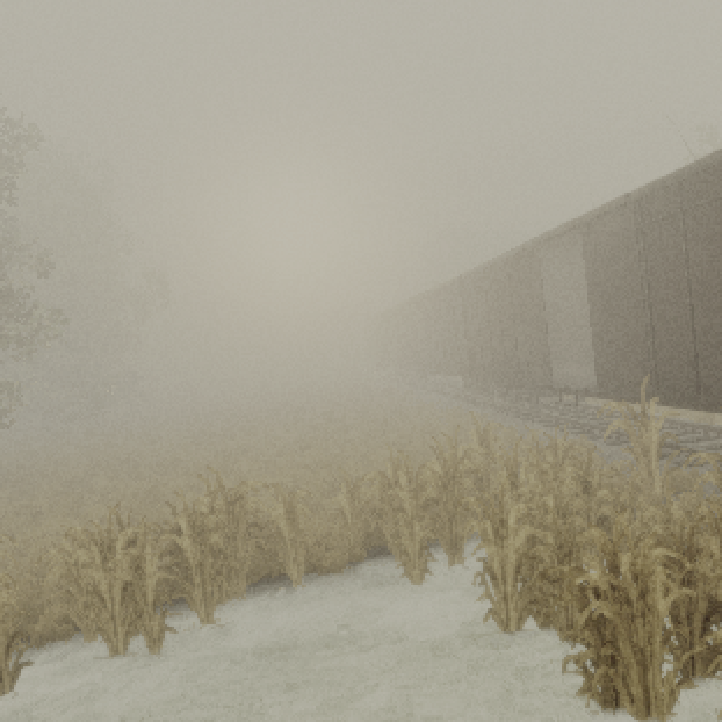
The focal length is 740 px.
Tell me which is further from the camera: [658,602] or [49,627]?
[49,627]

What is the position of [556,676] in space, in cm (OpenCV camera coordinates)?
(210, 337, 761)

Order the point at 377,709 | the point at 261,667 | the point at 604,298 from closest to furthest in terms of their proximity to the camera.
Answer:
the point at 377,709 < the point at 261,667 < the point at 604,298

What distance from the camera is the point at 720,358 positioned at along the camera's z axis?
10.2 m

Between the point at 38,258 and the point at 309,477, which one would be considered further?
the point at 38,258

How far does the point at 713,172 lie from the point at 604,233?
373cm

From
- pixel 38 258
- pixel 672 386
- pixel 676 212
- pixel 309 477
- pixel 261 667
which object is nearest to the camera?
pixel 261 667

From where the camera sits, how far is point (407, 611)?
9.85 metres

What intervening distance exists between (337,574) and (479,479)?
2797 millimetres

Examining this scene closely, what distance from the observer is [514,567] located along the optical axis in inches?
321

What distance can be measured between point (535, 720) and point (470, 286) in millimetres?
18889

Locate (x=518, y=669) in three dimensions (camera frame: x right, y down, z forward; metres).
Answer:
(1.76, 3.40, 7.89)

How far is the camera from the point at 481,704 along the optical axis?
732cm

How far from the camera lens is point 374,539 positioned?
12.7 metres

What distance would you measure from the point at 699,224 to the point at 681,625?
6.48 meters

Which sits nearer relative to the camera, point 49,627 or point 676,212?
point 49,627

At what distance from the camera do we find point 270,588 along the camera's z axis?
444 inches

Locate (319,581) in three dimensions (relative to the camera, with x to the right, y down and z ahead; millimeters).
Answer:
(-570, 3371, 11329)

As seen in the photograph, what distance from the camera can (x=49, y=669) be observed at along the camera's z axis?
377 inches

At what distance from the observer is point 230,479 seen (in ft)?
61.2

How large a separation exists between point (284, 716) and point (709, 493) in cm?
693

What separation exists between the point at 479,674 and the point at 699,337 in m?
6.03
